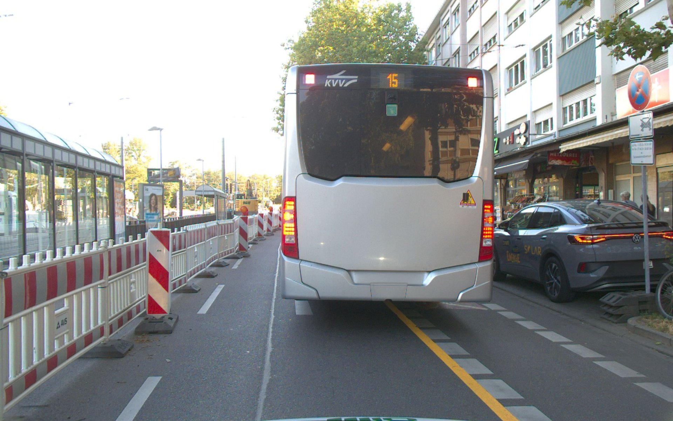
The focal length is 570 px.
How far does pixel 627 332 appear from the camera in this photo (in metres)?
7.12

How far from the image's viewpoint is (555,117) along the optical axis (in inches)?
918

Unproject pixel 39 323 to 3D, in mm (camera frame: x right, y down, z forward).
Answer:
(-2281, 838, 4265)

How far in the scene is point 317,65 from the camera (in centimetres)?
651

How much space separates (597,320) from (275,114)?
123 feet

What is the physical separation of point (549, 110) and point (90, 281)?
23.4m

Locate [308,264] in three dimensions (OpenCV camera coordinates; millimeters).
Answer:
(-377, 616, 6431)

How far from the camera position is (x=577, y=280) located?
28.6 feet

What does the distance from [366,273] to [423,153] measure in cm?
147

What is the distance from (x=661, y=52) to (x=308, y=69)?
4.41 m

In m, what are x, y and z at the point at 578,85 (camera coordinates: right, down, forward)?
(8.97, -4.40, 21.51)

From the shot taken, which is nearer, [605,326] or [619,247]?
[605,326]

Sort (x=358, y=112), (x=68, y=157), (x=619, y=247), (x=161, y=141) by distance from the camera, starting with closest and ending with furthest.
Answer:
(x=358, y=112), (x=619, y=247), (x=68, y=157), (x=161, y=141)

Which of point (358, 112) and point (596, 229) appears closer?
point (358, 112)

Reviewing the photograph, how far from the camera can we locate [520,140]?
22.9m

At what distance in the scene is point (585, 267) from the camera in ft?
27.2

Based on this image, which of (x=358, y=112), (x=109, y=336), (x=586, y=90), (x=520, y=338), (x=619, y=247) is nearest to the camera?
(x=109, y=336)

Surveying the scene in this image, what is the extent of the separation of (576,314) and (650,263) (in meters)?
1.22

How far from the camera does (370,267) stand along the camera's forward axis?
650 centimetres

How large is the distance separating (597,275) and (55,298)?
730 centimetres

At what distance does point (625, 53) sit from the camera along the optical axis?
7330 mm

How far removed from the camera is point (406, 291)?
6.48 meters

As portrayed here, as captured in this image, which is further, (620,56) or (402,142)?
(620,56)
